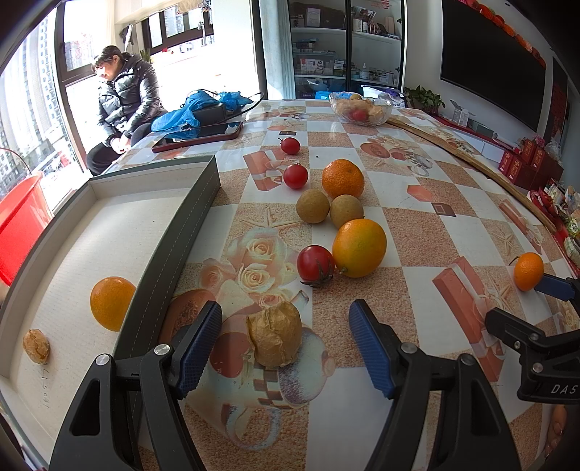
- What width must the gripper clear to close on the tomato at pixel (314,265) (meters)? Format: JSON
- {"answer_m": 0.022}
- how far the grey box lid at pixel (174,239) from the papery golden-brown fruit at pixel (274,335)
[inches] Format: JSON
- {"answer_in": 3.5}
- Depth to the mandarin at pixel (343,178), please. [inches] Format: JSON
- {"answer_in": 6.6}
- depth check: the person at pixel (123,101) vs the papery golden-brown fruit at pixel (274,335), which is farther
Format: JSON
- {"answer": "person"}
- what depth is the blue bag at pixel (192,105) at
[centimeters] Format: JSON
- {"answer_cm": 35.0}
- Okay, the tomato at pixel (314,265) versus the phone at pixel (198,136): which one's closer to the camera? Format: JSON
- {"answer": "tomato"}
